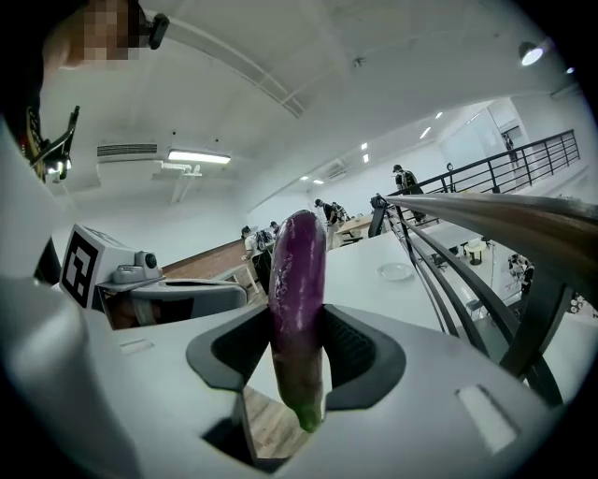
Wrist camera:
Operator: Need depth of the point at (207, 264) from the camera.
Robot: About 315.1 cm.
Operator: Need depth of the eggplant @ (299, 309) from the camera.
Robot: About 7.5 cm.
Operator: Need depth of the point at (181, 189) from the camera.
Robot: About 240.3 cm.
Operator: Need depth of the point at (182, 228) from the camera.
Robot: About 277.5 cm.
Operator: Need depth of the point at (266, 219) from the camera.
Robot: About 506.3 cm.
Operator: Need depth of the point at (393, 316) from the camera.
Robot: About 32.8 cm.
